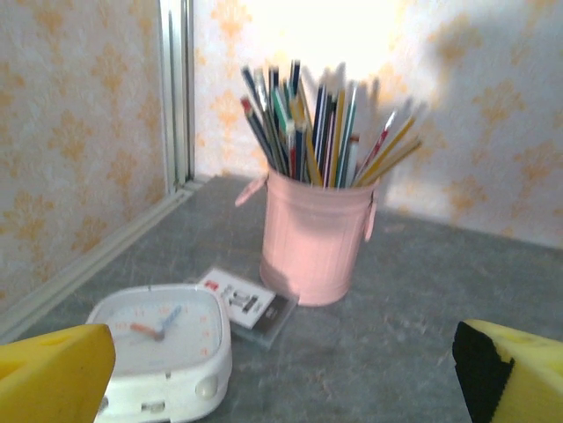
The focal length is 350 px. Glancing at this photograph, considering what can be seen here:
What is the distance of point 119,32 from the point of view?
15.42 inches

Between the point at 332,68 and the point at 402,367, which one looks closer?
the point at 402,367

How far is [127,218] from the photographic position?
1.562ft

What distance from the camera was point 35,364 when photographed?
71 millimetres

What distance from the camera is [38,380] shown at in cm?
7.0

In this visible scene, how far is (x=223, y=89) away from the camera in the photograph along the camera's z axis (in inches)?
20.08

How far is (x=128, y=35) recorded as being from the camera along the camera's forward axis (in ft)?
1.336

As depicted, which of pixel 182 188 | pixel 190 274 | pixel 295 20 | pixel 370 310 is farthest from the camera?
pixel 182 188

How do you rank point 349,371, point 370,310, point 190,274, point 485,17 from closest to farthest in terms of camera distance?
point 349,371 < point 370,310 < point 190,274 < point 485,17

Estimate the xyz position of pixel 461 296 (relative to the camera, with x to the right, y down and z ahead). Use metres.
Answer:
(0.184, 0.084, 0.342)

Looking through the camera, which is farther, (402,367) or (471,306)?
(471,306)

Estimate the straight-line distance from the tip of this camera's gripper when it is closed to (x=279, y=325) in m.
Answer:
0.195

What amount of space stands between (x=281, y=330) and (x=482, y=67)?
0.383 meters

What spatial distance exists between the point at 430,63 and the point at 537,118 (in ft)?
0.480

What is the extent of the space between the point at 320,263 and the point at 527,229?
0.359 metres

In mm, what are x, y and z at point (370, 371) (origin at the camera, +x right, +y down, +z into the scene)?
(70, 118, 256)

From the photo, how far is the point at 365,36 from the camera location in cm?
42.9

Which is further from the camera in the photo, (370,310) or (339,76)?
(339,76)

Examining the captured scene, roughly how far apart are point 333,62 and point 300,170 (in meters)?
0.262

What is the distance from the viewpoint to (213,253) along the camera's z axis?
14.50 inches

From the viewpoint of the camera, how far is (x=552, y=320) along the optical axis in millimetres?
325

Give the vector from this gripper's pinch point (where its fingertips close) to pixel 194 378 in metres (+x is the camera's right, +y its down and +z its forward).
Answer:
(-0.047, 0.058, 0.098)

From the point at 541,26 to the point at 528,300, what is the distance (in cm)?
29.7

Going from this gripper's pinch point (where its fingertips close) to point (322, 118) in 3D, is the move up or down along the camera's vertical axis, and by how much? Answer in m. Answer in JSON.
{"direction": "up", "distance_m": 0.119}

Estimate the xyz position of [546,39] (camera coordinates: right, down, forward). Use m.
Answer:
(0.300, -0.192, 0.382)

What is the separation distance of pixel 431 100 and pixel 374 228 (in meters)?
0.180

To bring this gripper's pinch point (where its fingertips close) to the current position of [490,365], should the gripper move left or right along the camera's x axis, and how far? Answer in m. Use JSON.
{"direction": "right", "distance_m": 0.046}
